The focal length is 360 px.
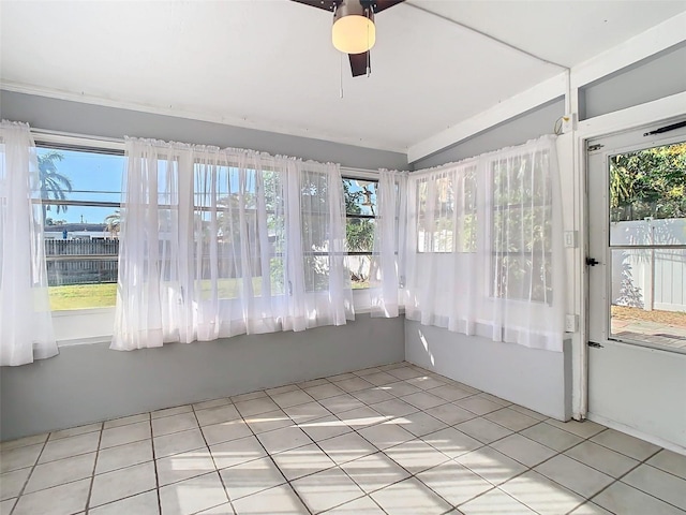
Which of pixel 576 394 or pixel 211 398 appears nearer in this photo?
pixel 576 394

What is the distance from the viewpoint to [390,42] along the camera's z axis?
229 cm

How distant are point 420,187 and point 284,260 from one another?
1805 mm

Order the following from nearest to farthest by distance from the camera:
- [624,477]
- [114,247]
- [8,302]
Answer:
[624,477] → [8,302] → [114,247]

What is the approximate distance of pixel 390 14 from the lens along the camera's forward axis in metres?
2.02

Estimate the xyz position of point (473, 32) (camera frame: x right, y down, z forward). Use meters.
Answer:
(0.81, -1.40, 2.23)

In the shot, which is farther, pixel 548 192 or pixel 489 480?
pixel 548 192

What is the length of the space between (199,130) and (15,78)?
125 centimetres

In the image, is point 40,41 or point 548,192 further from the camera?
point 548,192

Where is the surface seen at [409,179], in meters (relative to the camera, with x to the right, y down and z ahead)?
(0.79, -0.92, 4.23)

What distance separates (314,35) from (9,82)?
88.7 inches

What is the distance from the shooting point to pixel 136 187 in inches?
113

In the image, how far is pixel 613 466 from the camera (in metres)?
2.18

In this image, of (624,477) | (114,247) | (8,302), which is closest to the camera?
(624,477)

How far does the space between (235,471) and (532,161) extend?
3127 millimetres

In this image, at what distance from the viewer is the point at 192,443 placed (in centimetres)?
252

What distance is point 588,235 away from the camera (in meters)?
2.73

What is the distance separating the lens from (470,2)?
6.41 feet

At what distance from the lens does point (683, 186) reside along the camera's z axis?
2.27m

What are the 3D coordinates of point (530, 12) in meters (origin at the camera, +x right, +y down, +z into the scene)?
(1.07, -1.41, 2.06)

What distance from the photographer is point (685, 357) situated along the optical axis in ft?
7.43

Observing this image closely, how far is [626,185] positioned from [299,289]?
275 cm

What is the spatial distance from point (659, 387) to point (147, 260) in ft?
12.5
